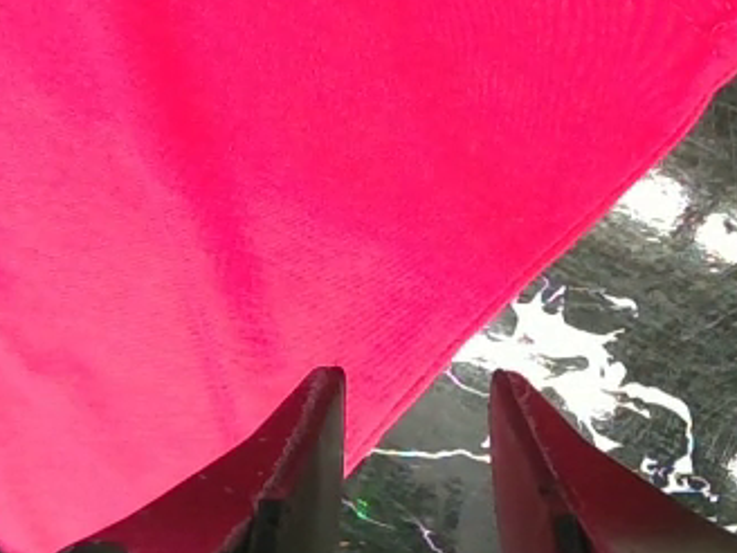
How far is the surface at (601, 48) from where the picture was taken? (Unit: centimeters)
~16.7cm
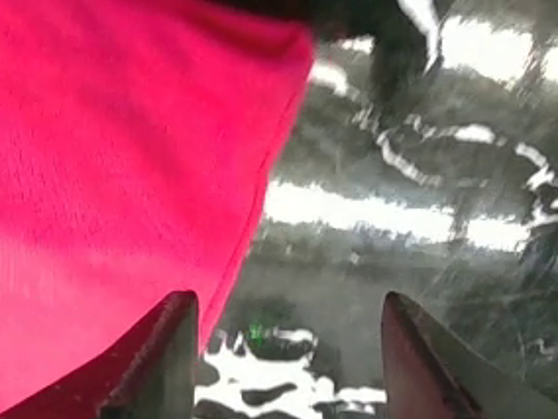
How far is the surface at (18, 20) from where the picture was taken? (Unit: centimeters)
~13.5cm
